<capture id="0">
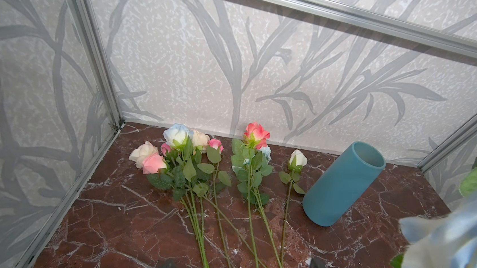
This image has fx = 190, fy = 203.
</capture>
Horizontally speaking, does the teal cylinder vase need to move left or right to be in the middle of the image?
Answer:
left
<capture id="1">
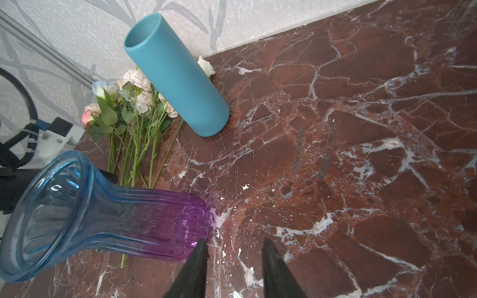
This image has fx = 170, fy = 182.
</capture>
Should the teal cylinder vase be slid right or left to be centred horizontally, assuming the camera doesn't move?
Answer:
right
